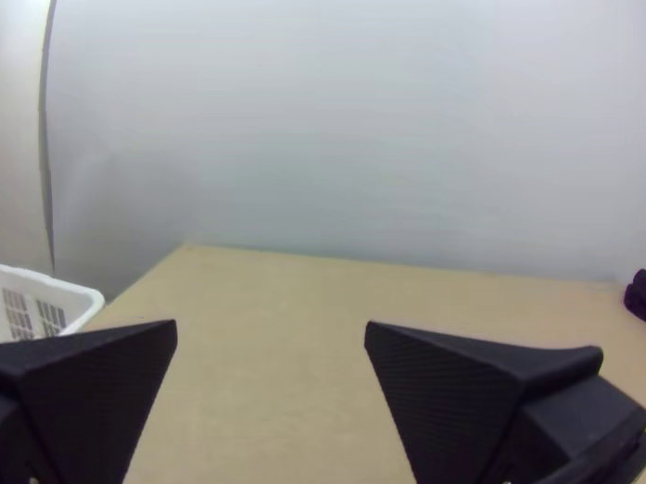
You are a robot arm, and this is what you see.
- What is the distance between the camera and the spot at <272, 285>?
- 38.3 cm.
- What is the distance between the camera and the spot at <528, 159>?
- 55.4 cm.
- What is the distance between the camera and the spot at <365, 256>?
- 60.5 cm.
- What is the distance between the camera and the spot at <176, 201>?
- 55.2 cm.
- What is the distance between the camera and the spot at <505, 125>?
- 53.1 cm.
